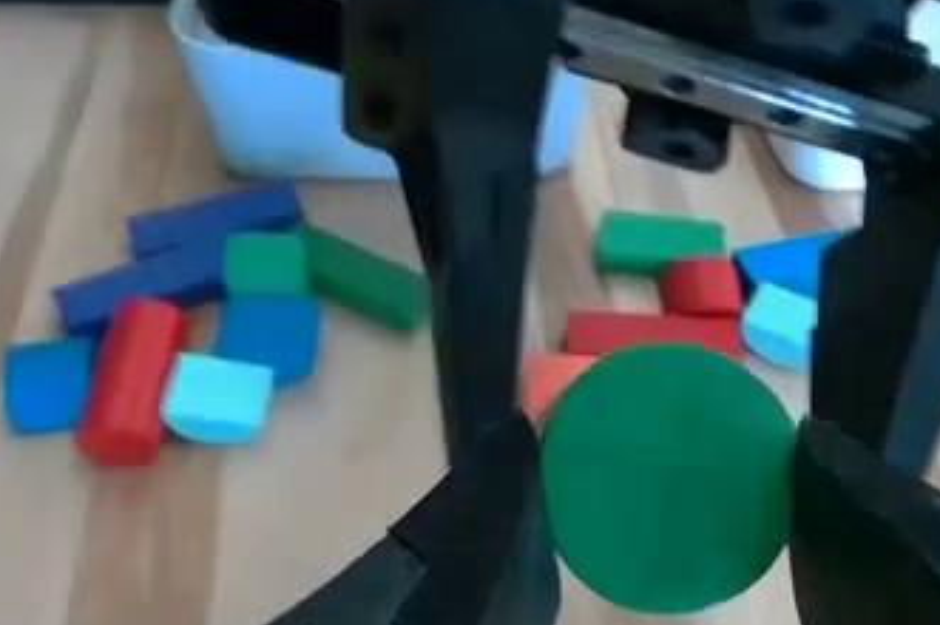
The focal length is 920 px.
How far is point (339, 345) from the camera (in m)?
0.403
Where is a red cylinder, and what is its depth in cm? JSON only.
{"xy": [149, 333], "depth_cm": 35.9}
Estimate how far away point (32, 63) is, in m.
0.511
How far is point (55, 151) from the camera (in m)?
0.463
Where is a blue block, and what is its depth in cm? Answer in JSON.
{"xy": [262, 208], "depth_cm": 42.9}
